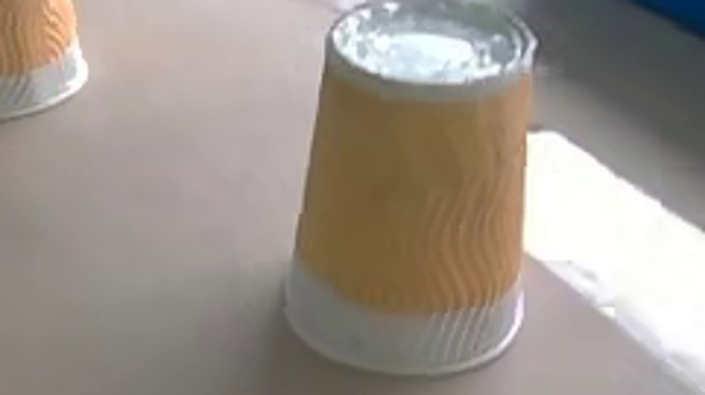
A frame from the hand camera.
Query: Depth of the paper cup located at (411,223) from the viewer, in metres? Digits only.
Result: 0.295
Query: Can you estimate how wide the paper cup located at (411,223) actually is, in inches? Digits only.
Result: 2.3
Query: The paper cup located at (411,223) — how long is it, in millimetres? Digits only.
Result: 101
